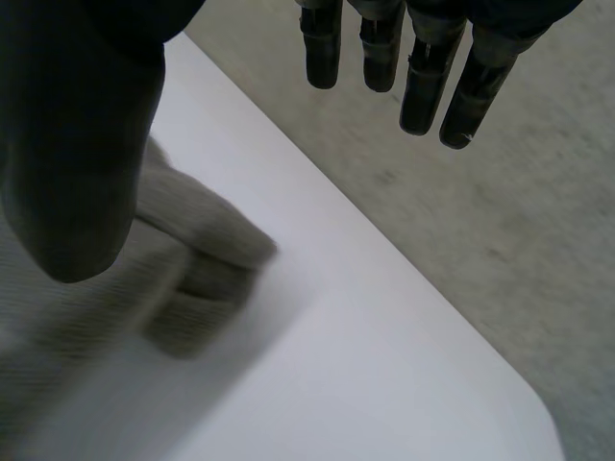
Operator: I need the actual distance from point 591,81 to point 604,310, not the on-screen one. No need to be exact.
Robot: ~32 cm
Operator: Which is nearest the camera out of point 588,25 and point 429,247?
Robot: Point 588,25
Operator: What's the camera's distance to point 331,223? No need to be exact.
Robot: ~54 cm
